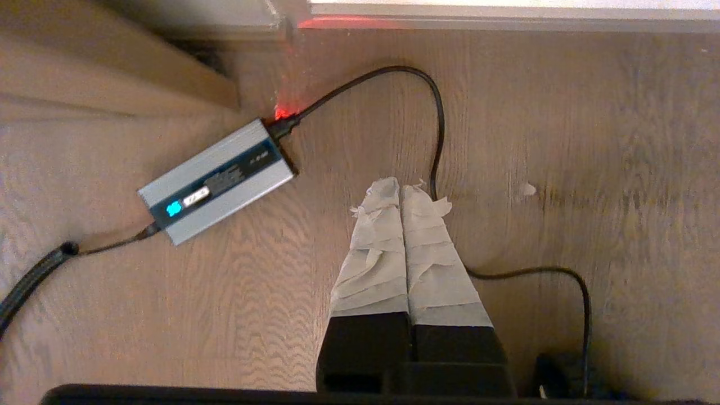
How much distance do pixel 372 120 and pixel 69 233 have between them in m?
0.52

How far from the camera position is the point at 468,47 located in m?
0.56

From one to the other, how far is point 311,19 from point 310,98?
0.11m

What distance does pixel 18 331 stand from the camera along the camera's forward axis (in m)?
0.62

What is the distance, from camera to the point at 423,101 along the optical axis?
57.0 centimetres

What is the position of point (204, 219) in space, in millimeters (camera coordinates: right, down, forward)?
(-231, 17, 540)

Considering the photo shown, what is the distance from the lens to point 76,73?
28.3 cm

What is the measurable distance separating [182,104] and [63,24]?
0.761 ft

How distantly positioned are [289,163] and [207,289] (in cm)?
26.0

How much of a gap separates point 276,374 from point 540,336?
474 millimetres

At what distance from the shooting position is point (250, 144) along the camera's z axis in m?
0.53

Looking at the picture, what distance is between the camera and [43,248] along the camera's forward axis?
591mm

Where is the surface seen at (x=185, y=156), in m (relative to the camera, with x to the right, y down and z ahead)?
(-0.276, -0.082, 0.573)

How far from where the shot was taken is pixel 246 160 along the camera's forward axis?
529 millimetres

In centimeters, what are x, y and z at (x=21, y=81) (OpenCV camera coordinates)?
(-28.6, -10.7, 30.7)

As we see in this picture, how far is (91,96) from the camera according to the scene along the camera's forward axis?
1.241ft

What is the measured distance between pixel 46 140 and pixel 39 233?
0.15m

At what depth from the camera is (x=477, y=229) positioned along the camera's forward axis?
1.998 feet
